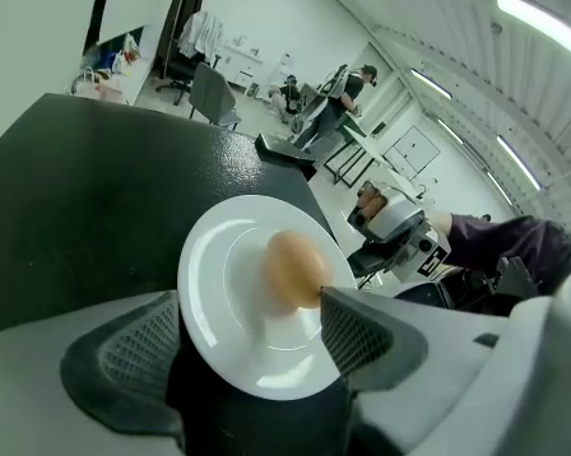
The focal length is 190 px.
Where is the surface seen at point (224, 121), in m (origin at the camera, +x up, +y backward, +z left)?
(0.912, -1.430, 0.505)

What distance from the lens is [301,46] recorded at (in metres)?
2.96

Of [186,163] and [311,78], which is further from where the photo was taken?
[311,78]

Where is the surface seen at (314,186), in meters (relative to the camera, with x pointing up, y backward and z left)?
(0.561, -2.607, -0.402)

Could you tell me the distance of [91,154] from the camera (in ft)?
0.34

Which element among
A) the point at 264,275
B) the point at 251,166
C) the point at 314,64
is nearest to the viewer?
the point at 264,275

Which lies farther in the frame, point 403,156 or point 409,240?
point 403,156

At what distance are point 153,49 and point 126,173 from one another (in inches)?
127.85

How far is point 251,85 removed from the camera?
3.19 m

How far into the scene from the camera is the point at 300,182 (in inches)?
10.48

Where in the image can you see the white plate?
(232,344)

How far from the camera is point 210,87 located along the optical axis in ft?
3.63

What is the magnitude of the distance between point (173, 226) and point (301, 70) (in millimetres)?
4813

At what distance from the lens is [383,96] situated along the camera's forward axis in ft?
15.44

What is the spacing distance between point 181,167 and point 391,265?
300mm

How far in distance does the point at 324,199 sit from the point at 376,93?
4.52 metres

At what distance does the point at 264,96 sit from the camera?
349.8 centimetres

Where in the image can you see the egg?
(289, 268)

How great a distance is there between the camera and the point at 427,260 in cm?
25.4
